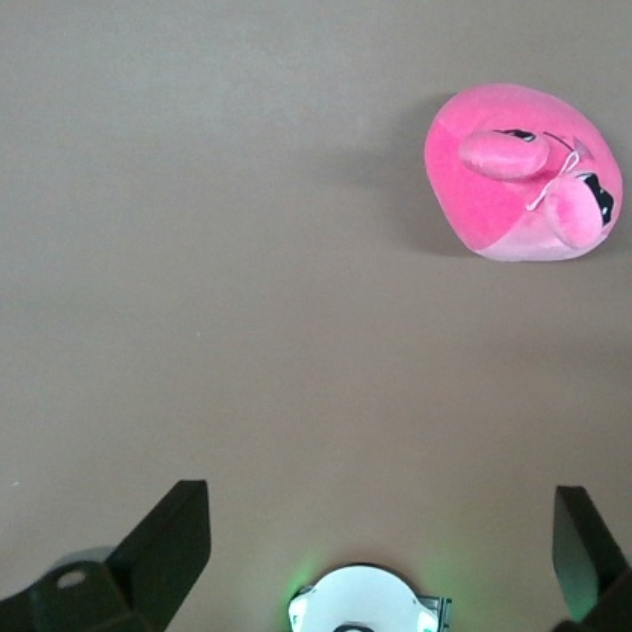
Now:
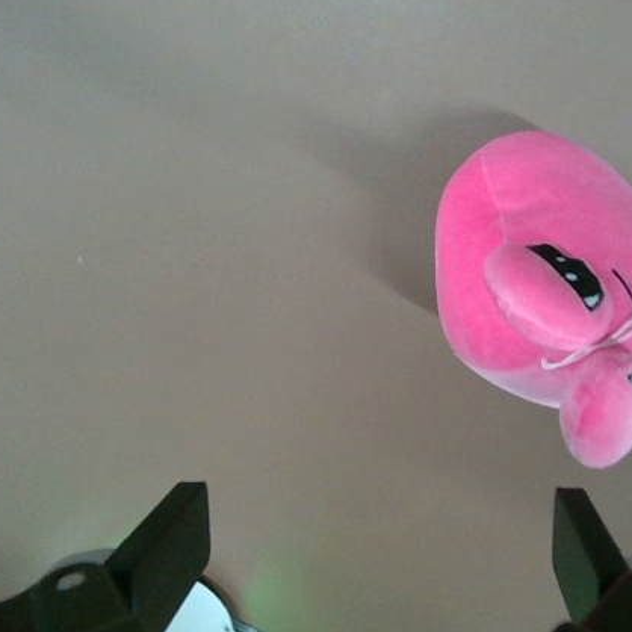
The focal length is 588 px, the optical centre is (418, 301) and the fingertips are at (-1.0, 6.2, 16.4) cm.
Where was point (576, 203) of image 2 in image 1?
[505, 108]
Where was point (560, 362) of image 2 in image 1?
[536, 199]
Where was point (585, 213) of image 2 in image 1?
[513, 111]
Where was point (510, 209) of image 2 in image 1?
[465, 133]
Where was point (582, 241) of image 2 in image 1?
[516, 123]
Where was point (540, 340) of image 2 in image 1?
[509, 176]
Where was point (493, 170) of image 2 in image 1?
[446, 117]
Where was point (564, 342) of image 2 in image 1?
[522, 166]
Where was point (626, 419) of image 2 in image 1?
[585, 199]
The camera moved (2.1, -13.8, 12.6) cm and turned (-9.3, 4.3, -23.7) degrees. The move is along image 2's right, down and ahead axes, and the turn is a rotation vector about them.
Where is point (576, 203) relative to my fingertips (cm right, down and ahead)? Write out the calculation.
Match in image 1: (505, 108)
Lens distortion: small
Without the rotation = (505, 108) rotated by (9.3, -4.3, 23.7) degrees = (559, 48)
Parallax in y = 48 - 203 = -155 px
Pixels from centre = 48 - 301 = -253 px
Depth = (focal length × move down - pixels from centre × move ahead) / parallax = (588 × (-13.8) - (-253) × 12.6) / (-155) = (-8114.4 - (-3187.8)) / (-155) = -4926.6 / (-155) = 31.8 cm
Right of the camera = (x - centre x) × depth / focal length = (576 - 418) × 31.8 / 588 = 8.5 cm
Down from the camera = (y - centre y) × depth / focal length = (203 - 301) × 31.8 / 588 = -5.3 cm
From the fingertips = (right, down, depth) - fingertips = (8.5, -5.3, 31.8) - (-1.0, 6.2, 16.4) = (9.5, -11.5, 15.4) cm
Would the fingertips close on that exact spot? no
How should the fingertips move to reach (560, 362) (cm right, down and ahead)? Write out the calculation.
Match in image 1: (536, 199)
Lens distortion: small
Without the rotation = (536, 199) rotated by (9.3, -4.3, 23.7) degrees = (546, 151)
Parallax in y = 151 - 362 = -211 px
Pixels from centre = 151 - 301 = -150 px
Depth = (focal length × move down - pixels from centre × move ahead) / parallax = (588 × (-13.8) - (-150) × 12.6) / (-211) = (-8114.4 - (-1890)) / (-211) = -6224.4 / (-211) = 29.5 cm
Right of the camera = (x - centre x) × depth / focal length = (560 - 418) × 29.5 / 588 = 7.1 cm
Down from the camera = (y - centre y) × depth / focal length = (362 - 301) × 29.5 / 588 = 3.1 cm
From the fingertips = (right, down, depth) - fingertips = (7.1, 3.1, 29.5) - (-1.0, 6.2, 16.4) = (8.1, -3.1, 13.1) cm
Would the fingertips close on that exact spot? no
